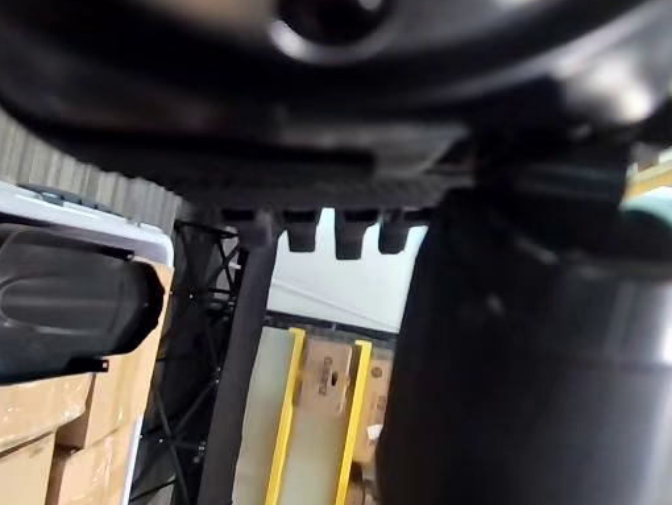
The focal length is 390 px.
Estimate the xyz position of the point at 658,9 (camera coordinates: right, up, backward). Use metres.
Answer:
(0.036, 0.027, -0.046)

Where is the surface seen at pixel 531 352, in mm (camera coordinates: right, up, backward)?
(24, -12, -48)

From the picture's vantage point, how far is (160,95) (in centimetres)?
5.1

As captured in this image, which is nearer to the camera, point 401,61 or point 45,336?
point 401,61

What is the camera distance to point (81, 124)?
0.054 metres

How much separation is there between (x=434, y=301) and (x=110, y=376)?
60.4cm

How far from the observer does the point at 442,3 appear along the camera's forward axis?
4.5cm

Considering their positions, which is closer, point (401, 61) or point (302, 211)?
point (401, 61)

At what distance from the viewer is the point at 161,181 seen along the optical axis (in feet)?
0.213

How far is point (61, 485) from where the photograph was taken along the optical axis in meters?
0.475

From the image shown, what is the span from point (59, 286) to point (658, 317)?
462mm

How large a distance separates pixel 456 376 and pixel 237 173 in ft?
0.146

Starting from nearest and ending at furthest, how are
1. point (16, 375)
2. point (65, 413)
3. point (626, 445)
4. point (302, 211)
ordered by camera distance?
point (626, 445) → point (302, 211) → point (16, 375) → point (65, 413)

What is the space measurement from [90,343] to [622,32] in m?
0.520

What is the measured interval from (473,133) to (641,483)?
0.048 meters

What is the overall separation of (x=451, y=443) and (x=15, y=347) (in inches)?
16.60

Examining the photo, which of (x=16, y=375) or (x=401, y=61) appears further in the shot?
(x=16, y=375)

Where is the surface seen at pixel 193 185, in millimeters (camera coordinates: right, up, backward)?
(-23, 11, -65)

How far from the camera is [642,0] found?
0.149ft

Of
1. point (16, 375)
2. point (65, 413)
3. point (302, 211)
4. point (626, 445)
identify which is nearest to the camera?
point (626, 445)

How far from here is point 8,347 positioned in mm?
334

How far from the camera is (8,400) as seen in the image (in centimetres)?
35.6

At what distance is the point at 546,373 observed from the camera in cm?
4.7
